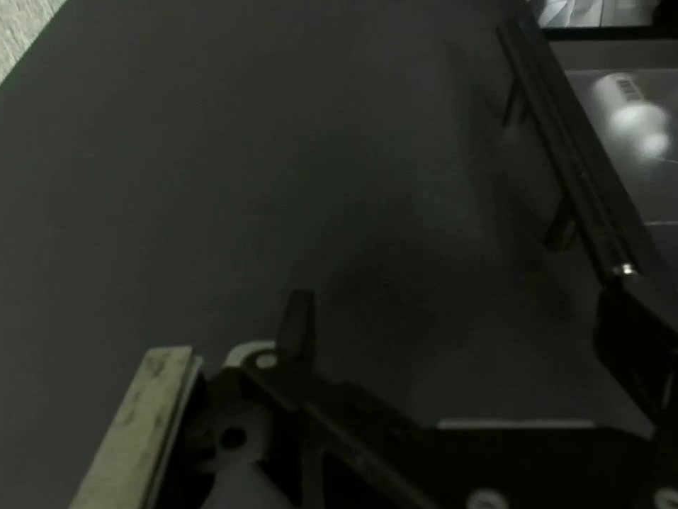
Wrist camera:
Operator: distance camera the spot at (643, 460)
Robot: Approximately 3.0 in.
Operator: Quick one: depth of the spot at (319, 407)?
Robot: Approximately 3.6 in.
Operator: From where the camera sits, does the spot at (374, 481) lie nearer than the spot at (644, 293)? Yes or no?
Robot: Yes.
Operator: Tell me how far into the scene the spot at (386, 454) sits, measured from the camera.
Robot: Approximately 3.1 in.
Operator: Range to the spot at (311, 481)?
Robot: Approximately 3.9 in.
Operator: please estimate depth for the spot at (313, 457)
Robot: Approximately 3.7 in.
